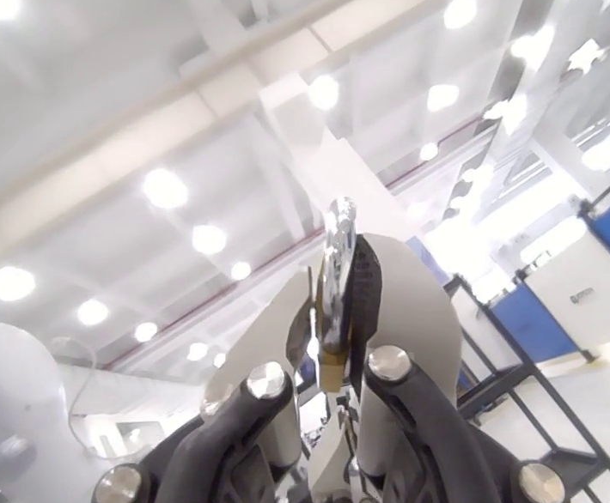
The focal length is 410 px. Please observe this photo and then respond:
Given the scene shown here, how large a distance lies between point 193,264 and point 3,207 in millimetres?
1895

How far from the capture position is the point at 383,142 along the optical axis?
416.6 centimetres

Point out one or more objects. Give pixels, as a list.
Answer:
- silver shackle [340, 228]

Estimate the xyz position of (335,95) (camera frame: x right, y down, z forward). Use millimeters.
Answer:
(238, -1253, 3349)

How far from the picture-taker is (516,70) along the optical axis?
4190 millimetres

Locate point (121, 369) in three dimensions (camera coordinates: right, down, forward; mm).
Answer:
(-2216, 1413, 5061)

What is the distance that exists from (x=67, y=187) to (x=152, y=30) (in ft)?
3.44

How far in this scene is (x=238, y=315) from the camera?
559.3cm

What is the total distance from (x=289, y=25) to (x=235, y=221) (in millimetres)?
1936

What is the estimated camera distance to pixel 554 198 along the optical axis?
15.999ft

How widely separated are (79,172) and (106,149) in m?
0.21

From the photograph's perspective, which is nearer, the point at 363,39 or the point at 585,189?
the point at 363,39

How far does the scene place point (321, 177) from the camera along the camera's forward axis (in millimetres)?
2970

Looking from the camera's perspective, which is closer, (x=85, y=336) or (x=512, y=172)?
(x=85, y=336)

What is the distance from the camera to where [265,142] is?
3.49 m

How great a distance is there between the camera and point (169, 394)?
584.2cm

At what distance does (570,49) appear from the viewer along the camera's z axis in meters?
3.91

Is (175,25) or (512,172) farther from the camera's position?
(512,172)
